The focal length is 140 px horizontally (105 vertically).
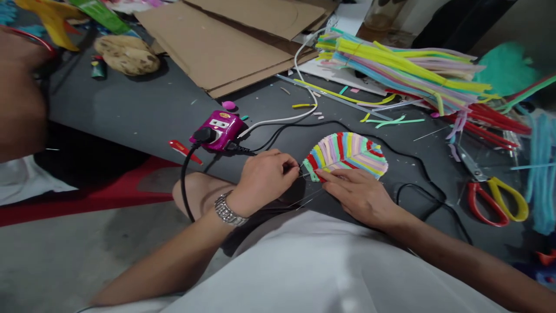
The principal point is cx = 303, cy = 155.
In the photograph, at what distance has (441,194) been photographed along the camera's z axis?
275 millimetres

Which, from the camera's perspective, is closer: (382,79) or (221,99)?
(382,79)

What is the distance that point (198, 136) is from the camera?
9.77 inches

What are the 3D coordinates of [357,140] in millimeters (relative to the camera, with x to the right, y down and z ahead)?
(113, -41, 294)

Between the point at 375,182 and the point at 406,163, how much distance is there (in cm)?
12.5

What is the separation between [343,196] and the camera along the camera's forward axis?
0.658ft

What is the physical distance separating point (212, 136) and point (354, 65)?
0.339 m

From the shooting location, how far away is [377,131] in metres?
0.307

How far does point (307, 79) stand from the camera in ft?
1.098

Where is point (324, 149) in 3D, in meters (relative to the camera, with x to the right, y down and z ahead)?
(0.044, -0.017, 0.287)

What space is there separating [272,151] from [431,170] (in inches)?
12.66

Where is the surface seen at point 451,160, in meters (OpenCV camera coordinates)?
(0.314, 0.014, 0.299)

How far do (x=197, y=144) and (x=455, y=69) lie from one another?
0.529 meters

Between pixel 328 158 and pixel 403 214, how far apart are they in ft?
0.542

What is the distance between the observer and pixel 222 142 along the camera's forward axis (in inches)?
10.58

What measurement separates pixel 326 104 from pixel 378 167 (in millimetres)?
211

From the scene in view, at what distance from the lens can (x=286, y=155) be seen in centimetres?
24.3

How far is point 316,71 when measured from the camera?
1.093 feet

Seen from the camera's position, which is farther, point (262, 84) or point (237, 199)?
point (262, 84)

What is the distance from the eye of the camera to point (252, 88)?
0.328 metres
